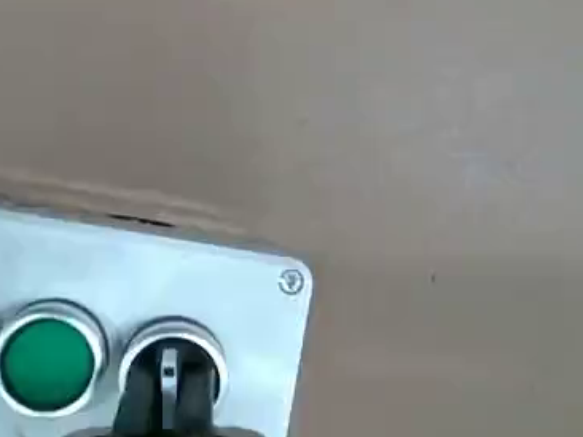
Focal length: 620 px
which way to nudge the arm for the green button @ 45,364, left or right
The green button @ 45,364? left.
